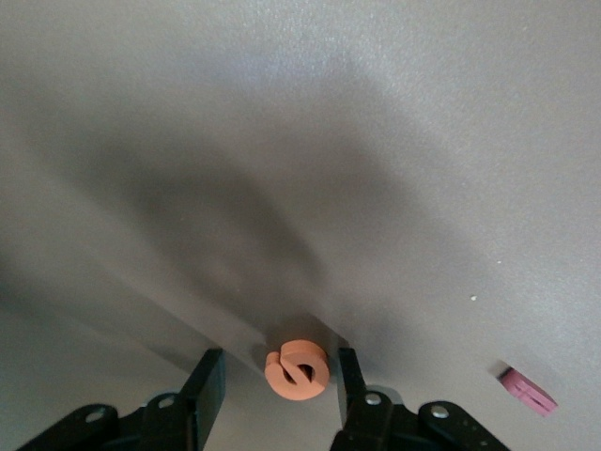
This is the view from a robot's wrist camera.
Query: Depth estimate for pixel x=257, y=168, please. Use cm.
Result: Its depth is about 12.8 centimeters.
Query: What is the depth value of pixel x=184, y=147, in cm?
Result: Roughly 12.5 centimeters from the viewpoint.
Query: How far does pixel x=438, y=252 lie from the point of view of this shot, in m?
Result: I'd say 0.140 meters.
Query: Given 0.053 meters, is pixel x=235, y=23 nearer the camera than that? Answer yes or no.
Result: No
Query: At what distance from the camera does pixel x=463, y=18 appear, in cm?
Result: Maybe 11.4 centimeters.
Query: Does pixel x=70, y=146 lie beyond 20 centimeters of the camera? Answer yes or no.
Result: No
